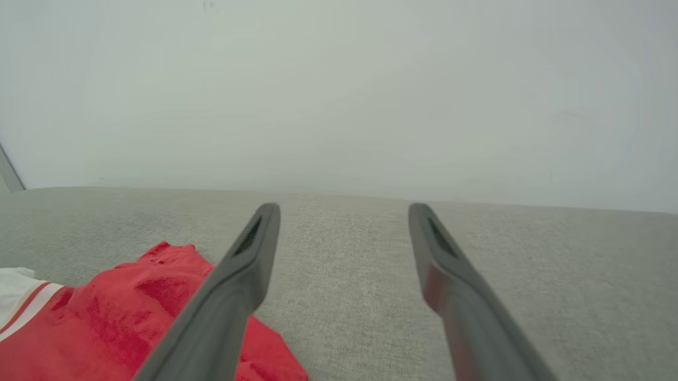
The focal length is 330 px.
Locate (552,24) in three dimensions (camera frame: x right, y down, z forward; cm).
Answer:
(28.9, -22.6, 43.3)

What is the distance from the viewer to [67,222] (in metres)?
0.40

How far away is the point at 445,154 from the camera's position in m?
0.54

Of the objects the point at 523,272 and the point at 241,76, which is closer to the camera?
the point at 523,272

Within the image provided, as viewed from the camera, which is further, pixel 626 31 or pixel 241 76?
pixel 241 76

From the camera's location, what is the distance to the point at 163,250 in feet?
1.01

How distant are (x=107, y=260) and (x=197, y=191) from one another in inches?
6.91

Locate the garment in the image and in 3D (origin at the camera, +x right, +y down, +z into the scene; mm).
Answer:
(114, 330), at (-148, 92, 207)

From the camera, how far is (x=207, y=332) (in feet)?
0.21

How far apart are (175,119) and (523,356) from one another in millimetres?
676

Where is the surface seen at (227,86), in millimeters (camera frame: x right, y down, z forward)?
(-195, -182, 566)

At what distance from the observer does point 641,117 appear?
453 millimetres

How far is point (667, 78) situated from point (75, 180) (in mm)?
1126

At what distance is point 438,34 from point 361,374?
452 millimetres

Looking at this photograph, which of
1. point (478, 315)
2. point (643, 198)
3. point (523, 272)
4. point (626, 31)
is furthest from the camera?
point (643, 198)

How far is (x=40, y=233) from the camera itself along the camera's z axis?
378mm

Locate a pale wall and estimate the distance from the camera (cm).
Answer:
[341,70], 51.5 cm

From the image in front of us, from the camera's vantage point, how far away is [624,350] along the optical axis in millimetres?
198

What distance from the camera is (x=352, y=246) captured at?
12.26 inches
